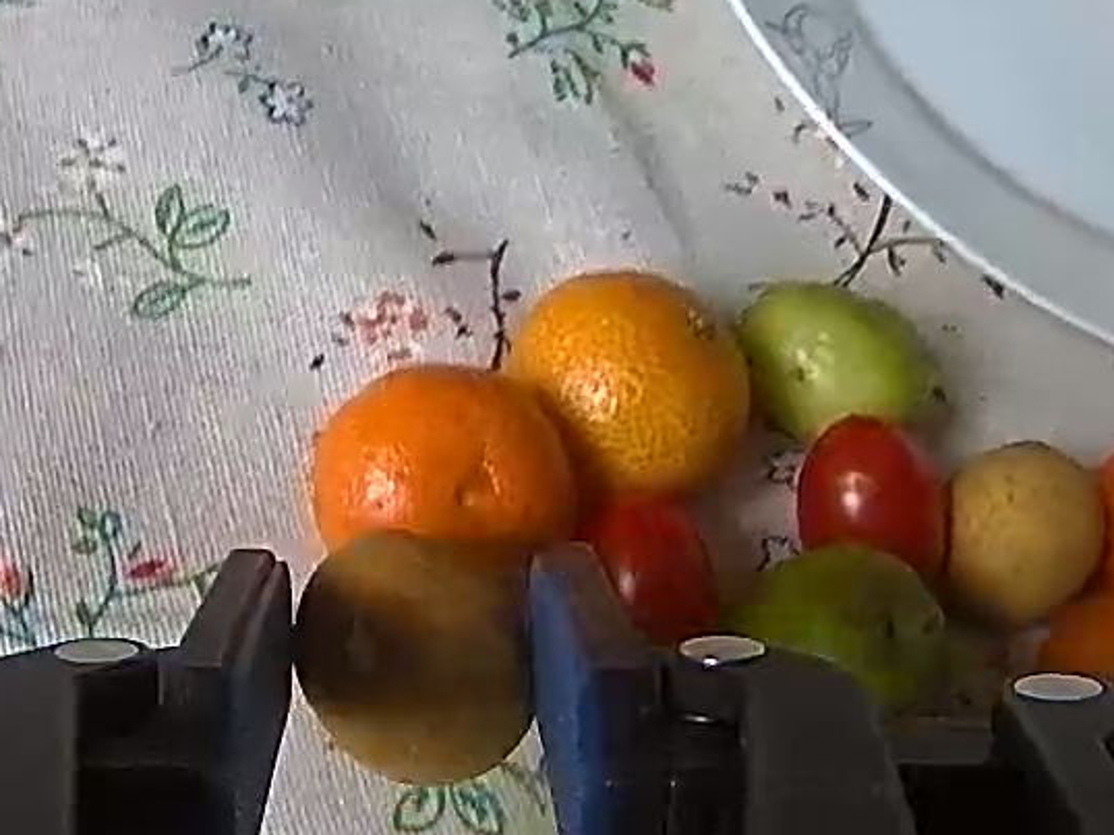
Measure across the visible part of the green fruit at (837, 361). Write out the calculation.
Real size ≈ 2.1 cm
Endpoints: (824, 285), (848, 417)
Apparent size = √((848 - 824)² + (417 - 285)²) = 134 px
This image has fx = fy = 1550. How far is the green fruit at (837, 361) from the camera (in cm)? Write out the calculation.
Distance = focal length × real size / apparent size = 1550 × 2.1 / 134 = 24.3 cm
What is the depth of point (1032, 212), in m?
0.27
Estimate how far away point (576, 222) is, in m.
0.25
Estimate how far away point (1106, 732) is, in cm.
8.8
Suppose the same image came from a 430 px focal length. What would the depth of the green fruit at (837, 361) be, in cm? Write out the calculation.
Distance = focal length × real size / apparent size = 430 × 2.1 / 134 = 6.7 cm
